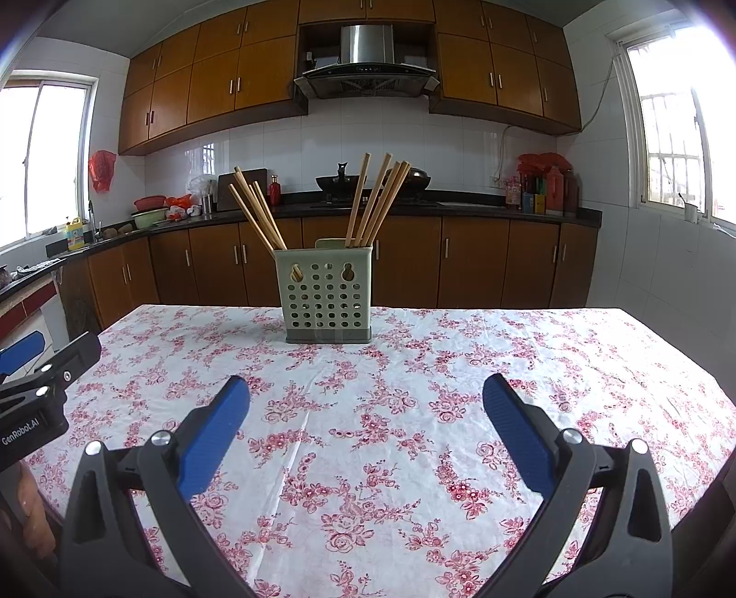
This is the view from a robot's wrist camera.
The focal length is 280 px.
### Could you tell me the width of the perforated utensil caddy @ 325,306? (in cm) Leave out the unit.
12.6

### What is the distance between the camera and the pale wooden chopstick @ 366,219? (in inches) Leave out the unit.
13.0

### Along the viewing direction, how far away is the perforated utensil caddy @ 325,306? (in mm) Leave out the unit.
389

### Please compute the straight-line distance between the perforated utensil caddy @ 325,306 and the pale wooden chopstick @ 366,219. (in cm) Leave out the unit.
13.3

